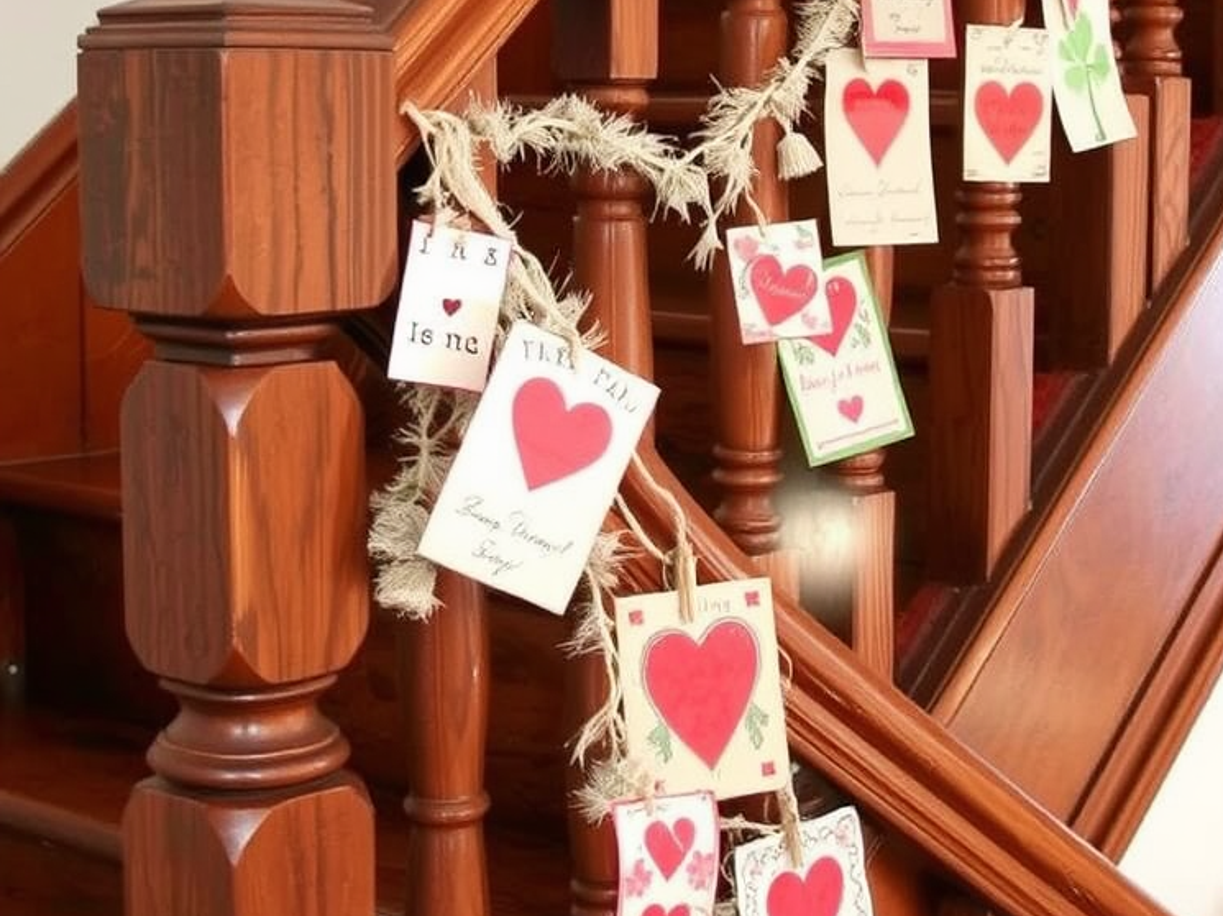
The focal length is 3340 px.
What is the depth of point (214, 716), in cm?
151.4
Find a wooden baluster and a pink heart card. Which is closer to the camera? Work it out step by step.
Wooden baluster: pixel (987, 209), depth: about 191.1 cm
Pink heart card: pixel (537, 470), depth: about 157.1 cm
Compare the depths: 157.1 < 191.1
Closer: pink heart card
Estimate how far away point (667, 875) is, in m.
1.646
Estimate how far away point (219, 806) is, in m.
1.505
